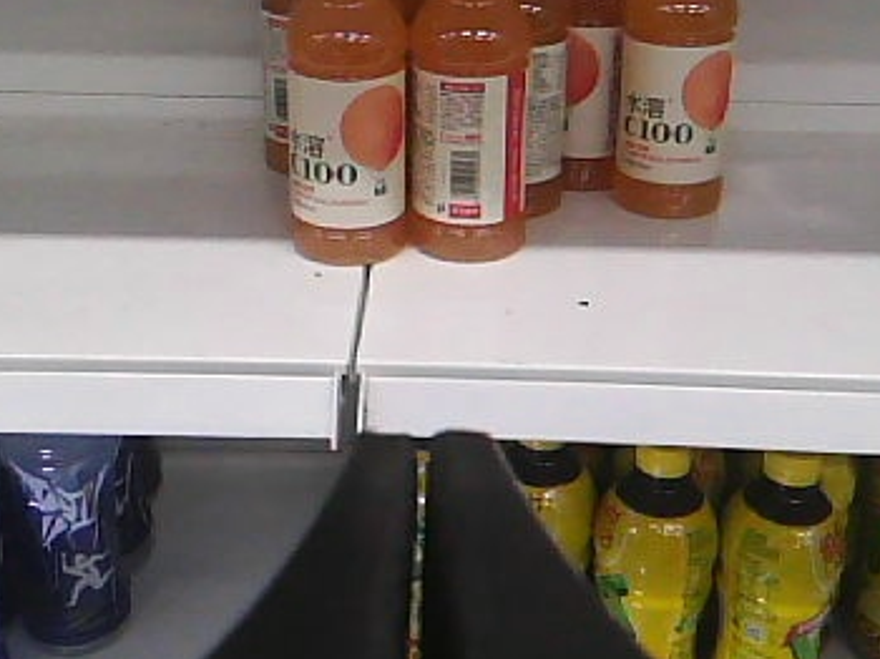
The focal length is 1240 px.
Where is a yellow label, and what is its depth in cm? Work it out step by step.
Position in the image: (780, 572)
Edge pixels: (723, 608), (822, 622)
Span in the image = √((822 − 723)² + (622 − 608)²) = 100 px
True span ≈ 5.3 cm
Depth = focal length × true span / span in the image = 1240 × 5.3 / 100 = 65.7 cm
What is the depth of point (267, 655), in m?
0.078
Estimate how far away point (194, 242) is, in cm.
68.8
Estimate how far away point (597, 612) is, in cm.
8.6
